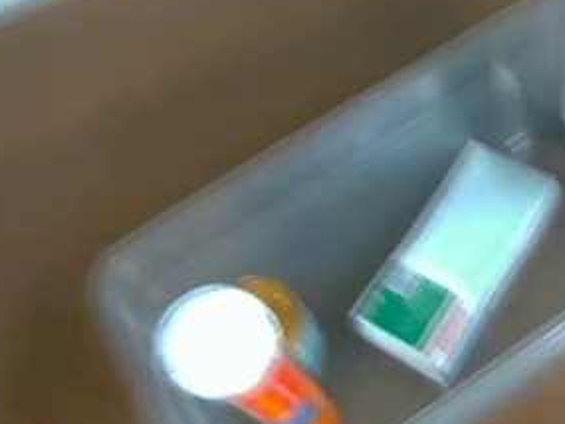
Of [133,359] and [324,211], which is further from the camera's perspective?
[324,211]

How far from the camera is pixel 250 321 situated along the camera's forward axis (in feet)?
0.673

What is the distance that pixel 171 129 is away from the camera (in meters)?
0.447

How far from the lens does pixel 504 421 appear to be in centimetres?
29.9

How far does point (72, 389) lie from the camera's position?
0.366m

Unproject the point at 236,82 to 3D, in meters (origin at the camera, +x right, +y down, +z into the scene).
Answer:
(-0.029, -0.088, 0.455)

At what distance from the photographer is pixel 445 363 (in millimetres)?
298

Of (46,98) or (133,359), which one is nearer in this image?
(133,359)

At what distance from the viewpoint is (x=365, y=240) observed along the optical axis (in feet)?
1.208

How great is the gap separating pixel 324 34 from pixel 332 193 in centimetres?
13.4

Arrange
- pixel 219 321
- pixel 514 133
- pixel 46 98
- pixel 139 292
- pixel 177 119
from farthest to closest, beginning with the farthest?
pixel 46 98
pixel 177 119
pixel 514 133
pixel 139 292
pixel 219 321

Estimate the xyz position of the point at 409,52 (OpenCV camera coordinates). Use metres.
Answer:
(0.087, -0.108, 0.434)

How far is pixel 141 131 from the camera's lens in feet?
1.483

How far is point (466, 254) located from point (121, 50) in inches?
12.14

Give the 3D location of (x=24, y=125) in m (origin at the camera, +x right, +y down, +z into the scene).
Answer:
(-0.175, -0.059, 0.480)

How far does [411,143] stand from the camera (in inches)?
14.67

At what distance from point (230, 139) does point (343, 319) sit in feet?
0.488

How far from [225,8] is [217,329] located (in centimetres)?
34.5

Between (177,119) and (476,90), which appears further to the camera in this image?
(177,119)

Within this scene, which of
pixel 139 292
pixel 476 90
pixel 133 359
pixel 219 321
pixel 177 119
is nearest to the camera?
pixel 219 321

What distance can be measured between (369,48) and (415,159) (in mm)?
108

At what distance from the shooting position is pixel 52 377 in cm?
37.3

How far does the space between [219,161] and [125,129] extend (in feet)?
0.247
